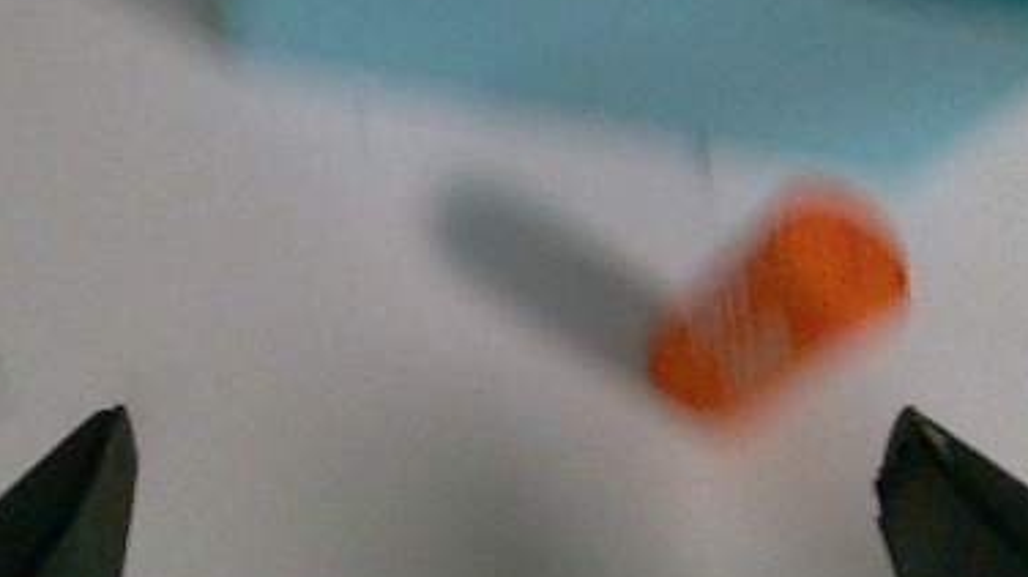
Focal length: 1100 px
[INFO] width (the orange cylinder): 41 millimeters.
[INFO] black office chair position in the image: Not found.
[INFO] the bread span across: Not in this picture.
